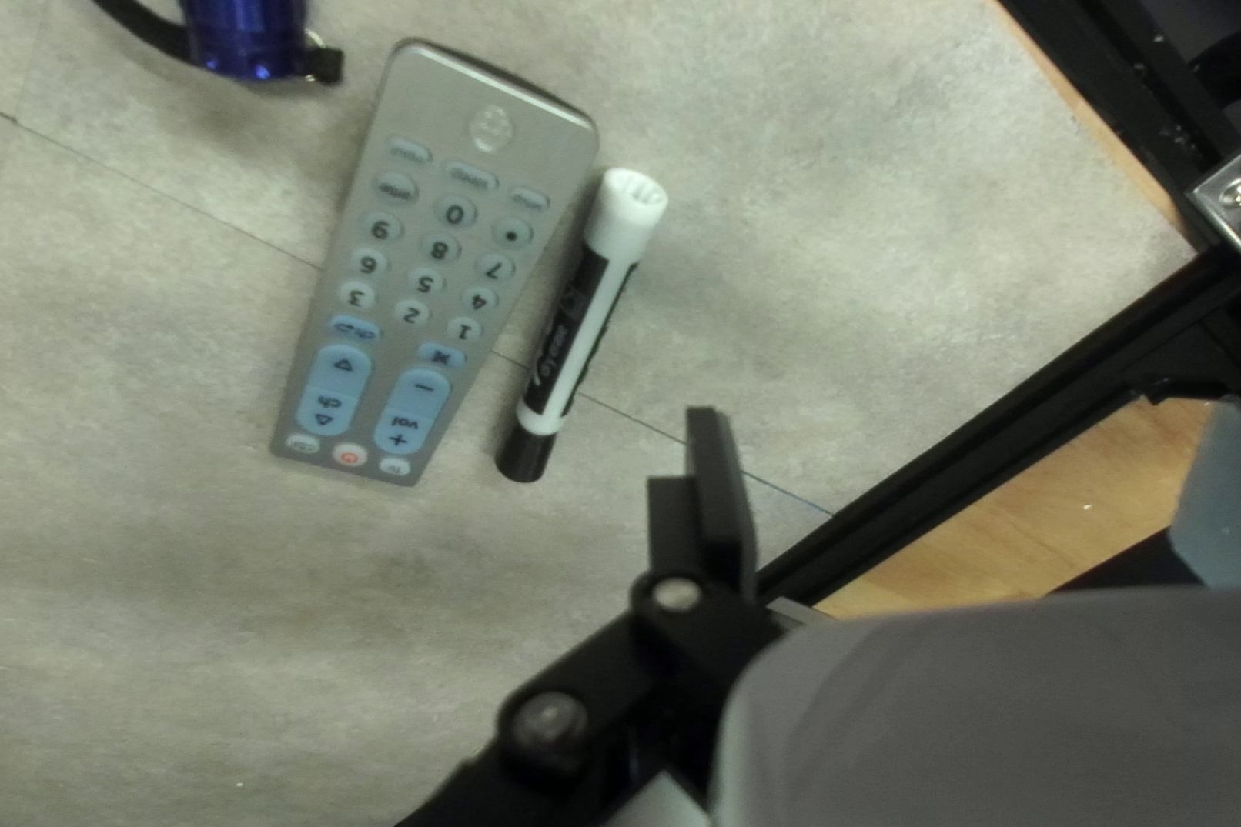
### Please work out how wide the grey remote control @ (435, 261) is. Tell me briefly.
Looks like 48 millimeters.

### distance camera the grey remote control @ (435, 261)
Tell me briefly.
Roughly 213 millimeters.

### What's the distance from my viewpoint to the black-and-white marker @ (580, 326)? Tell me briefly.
Estimated at 243 millimeters.

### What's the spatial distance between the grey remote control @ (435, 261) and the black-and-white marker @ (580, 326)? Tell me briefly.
roughly 48 millimeters

